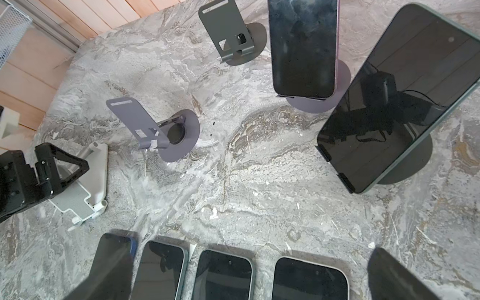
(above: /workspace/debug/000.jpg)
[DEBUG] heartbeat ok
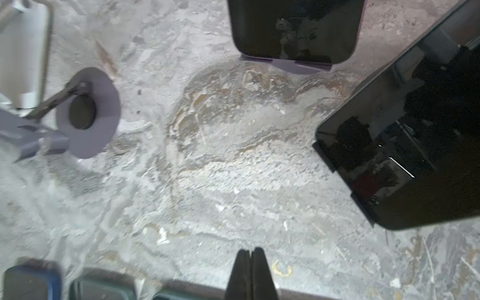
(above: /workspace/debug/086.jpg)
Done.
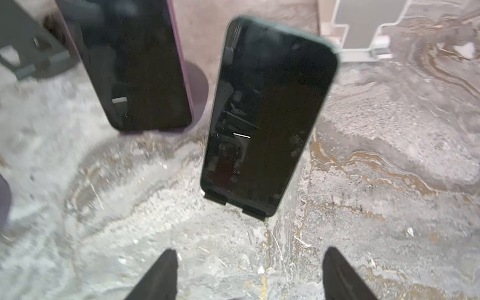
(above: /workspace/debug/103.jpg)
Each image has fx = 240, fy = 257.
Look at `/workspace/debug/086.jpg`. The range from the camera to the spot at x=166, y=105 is 22 cm.
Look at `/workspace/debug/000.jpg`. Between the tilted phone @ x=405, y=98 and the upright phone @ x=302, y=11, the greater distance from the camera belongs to the upright phone.
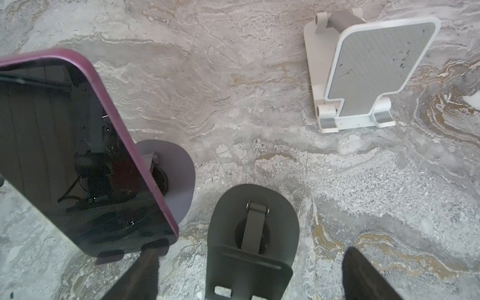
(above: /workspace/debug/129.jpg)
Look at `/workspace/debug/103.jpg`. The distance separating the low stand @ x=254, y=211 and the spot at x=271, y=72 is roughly 11 cm.
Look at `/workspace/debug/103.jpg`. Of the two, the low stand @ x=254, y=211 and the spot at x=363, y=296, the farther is the low stand @ x=254, y=211.
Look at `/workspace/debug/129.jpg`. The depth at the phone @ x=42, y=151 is 13 cm.
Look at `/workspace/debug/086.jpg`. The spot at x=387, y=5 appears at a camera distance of 16 cm.
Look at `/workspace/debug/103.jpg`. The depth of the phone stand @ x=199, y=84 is 26 cm.
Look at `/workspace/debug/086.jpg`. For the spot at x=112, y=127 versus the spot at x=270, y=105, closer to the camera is the spot at x=270, y=105.
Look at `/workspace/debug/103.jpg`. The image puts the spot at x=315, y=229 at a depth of 24 cm.
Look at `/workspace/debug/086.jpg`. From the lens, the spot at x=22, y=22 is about 29 cm away.
